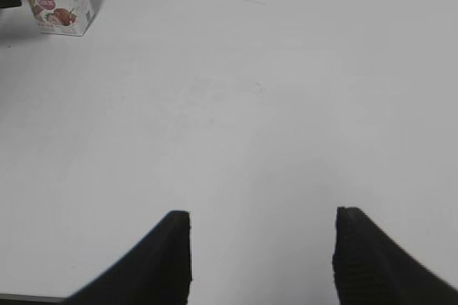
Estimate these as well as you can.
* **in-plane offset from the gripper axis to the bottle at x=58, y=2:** 214 mm to the left / 37 mm up.
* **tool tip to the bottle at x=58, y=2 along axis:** 378 mm.
